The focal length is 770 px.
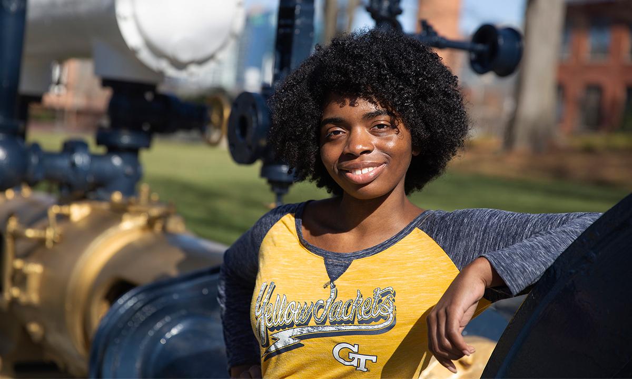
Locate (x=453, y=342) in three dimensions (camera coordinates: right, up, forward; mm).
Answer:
(229, -255, 1285)

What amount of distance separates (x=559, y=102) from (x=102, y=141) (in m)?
35.1

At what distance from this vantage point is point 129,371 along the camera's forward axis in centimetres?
251

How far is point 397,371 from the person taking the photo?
1523mm

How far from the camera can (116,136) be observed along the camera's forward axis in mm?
3510

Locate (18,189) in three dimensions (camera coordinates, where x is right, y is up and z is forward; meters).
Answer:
(-1.58, 0.00, 4.09)

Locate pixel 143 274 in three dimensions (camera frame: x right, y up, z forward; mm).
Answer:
(-621, -306, 2775)

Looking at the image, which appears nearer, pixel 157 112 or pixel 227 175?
pixel 157 112

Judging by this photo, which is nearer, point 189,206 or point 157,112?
point 157,112

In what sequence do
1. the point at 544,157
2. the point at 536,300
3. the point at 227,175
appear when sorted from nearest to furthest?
the point at 536,300 → the point at 227,175 → the point at 544,157

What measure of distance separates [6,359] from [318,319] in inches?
106

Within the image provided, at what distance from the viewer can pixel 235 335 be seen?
1.95 meters

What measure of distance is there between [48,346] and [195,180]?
7.88m

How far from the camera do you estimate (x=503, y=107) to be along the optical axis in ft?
123

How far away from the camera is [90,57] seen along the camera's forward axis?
146 inches

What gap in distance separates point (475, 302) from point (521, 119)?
51.4ft

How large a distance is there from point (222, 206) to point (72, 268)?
16.7 ft

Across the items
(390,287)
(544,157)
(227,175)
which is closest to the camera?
(390,287)

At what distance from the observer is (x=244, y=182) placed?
36.4 feet

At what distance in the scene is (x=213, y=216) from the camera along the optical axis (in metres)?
7.27

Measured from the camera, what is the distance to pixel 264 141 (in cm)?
233

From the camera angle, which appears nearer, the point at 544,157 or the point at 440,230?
the point at 440,230

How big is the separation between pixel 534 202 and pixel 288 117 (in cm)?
764
